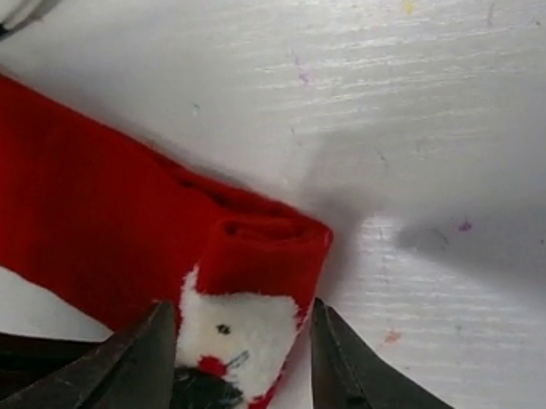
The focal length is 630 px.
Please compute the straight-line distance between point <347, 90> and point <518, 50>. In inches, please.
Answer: 1.6 inches
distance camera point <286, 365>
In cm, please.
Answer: 20.3 centimeters
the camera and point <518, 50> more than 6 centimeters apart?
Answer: yes
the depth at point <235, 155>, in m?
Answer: 0.182 meters
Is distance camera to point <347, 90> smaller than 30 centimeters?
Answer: yes
